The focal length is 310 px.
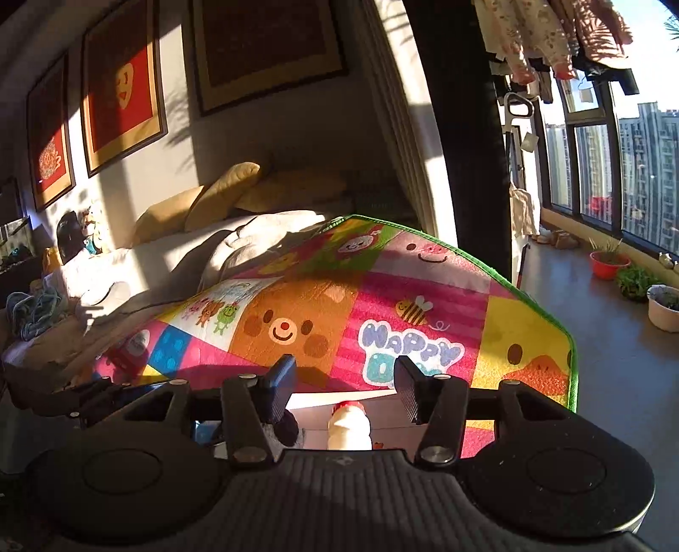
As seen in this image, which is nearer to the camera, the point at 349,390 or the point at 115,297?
the point at 349,390

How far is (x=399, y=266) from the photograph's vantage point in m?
0.503

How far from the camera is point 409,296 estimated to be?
1.524ft

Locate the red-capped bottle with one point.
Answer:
[348,429]

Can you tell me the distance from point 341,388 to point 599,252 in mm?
2300

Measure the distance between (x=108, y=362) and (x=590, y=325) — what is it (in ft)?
6.425

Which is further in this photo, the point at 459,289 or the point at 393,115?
the point at 393,115

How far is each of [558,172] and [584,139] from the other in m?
0.669

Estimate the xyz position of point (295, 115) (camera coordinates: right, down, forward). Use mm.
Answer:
(-202, -692, 1145)

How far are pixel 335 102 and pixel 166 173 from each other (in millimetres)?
894

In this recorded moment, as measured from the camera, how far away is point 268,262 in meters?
0.797

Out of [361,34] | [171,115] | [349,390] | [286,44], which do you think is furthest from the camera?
[171,115]

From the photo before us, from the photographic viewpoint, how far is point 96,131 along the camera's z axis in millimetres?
1241

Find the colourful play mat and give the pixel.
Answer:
[382,297]

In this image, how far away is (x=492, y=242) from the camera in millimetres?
930

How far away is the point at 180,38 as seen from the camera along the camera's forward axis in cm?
104.5

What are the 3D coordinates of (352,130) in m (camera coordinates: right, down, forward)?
(0.028, -0.602, 1.127)

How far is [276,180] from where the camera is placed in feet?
3.571

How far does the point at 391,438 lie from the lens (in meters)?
0.339
